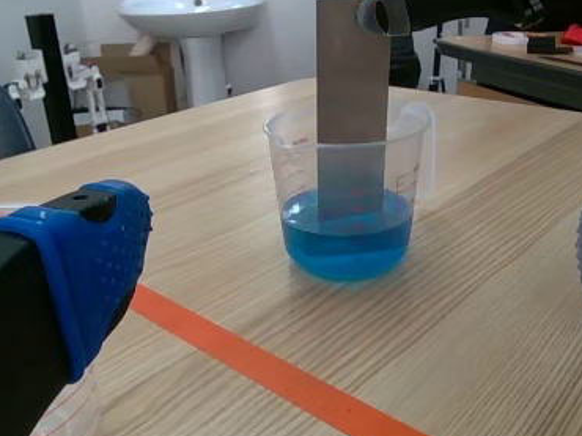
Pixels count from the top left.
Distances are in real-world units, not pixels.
the spot at (386,164)–the spot at (221,381) distance: 0.14 m
depth to the spot at (165,391): 0.28 m
nearer of the spot at (139,428) and the spot at (257,46): the spot at (139,428)
the spot at (386,164) depth value: 0.32 m
the spot at (445,427) z-depth: 0.25 m
lens-to-spot at (10,191) distance: 0.53 m
the spot at (221,381) camera distance: 0.28 m
